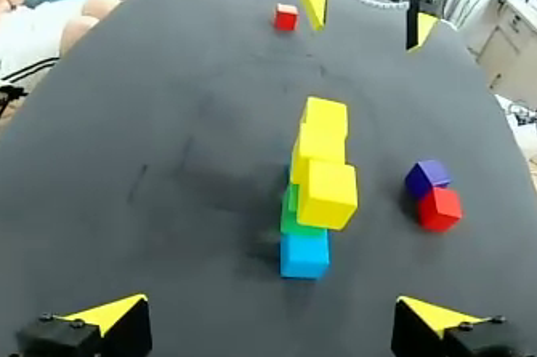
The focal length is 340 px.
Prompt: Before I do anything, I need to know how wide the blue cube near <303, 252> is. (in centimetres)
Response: It measures about 3.4 centimetres.

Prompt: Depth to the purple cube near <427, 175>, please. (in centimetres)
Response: 30.6 centimetres from the camera.

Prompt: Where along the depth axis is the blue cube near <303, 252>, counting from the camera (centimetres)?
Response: Roughly 23.5 centimetres.

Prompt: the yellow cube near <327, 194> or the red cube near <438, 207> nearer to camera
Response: That would be the yellow cube.

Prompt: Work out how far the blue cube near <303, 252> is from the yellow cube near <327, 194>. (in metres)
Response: About 0.060 metres, straight-line.

